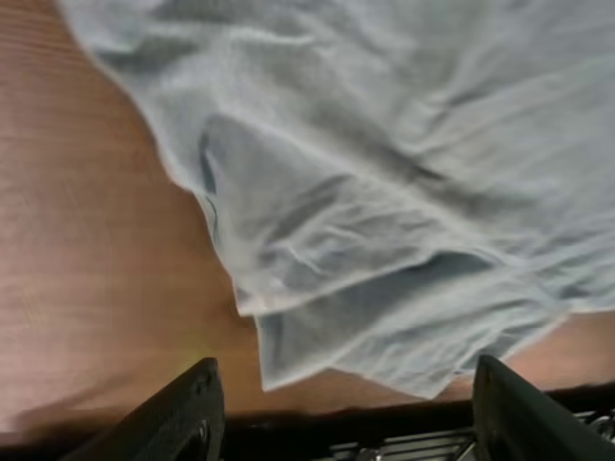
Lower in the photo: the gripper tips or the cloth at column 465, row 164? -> the gripper tips
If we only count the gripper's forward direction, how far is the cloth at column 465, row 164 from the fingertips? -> about 4.1 in
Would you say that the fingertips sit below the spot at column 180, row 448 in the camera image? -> no
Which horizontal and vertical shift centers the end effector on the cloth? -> 2.0 in to the right, 0.7 in up
